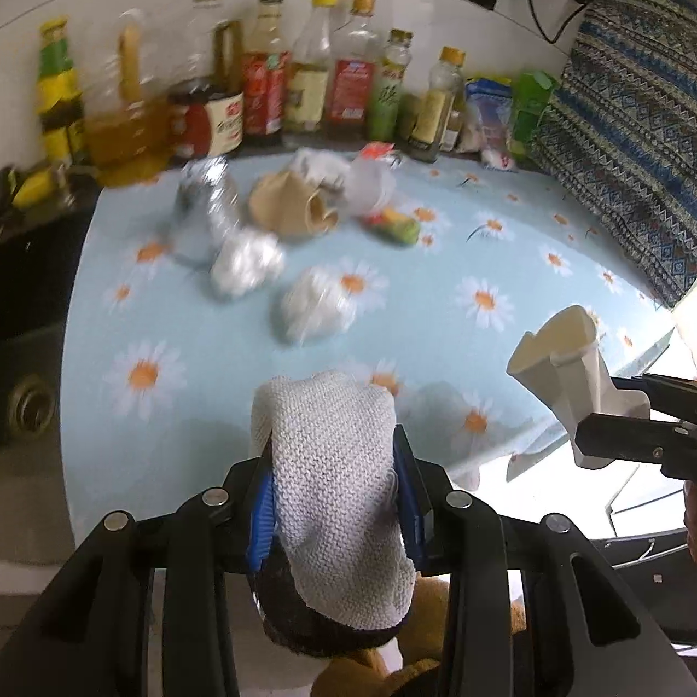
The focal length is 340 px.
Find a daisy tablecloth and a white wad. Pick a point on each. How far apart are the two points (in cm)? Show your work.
Daisy tablecloth: at (502, 248), depth ≈ 36.3 cm
White wad: at (313, 309), depth ≈ 22.4 cm
Offset in the image plane ≈ 23.6 cm
Depth offset = 36.3 − 22.4 = 13.9 cm
Straight-line distance = √(offset in the image plane² + depth offset²) = √(23.6² + 13.9²) = 27.4 cm
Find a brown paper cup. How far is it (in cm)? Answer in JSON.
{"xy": [291, 204], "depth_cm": 27.1}
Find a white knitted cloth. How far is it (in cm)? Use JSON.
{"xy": [338, 478], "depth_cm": 8.8}
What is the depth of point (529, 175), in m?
0.548
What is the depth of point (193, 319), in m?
0.245
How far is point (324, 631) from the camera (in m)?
0.419
